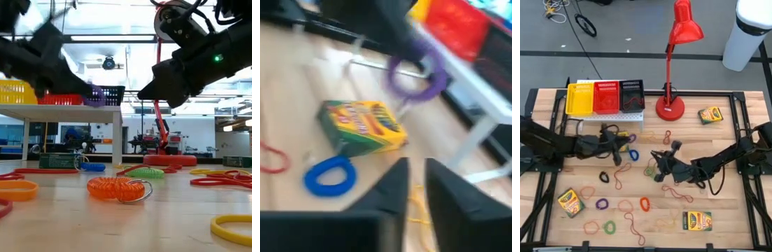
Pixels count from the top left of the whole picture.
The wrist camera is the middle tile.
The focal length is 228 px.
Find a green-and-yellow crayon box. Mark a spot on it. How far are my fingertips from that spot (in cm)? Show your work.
Where the fingertips would meet: at (422, 167), depth ≈ 10.9 cm
Green-and-yellow crayon box: at (361, 125), depth ≈ 27.4 cm
Ahead = object depth - fingertip depth = 27.4 - 10.9 = 16.5 cm
Right of the fingertips ≈ -5.8 cm
Down from the fingertips ≈ -2.2 cm
Distance = sqrt(ahead^2 + right^2 + down^2) = sqrt(16.5^2 + (-5.8)^2 + (-2.2)^2) = 17.6 cm
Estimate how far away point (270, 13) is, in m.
0.395
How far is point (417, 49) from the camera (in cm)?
17.9
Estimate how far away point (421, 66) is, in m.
0.617
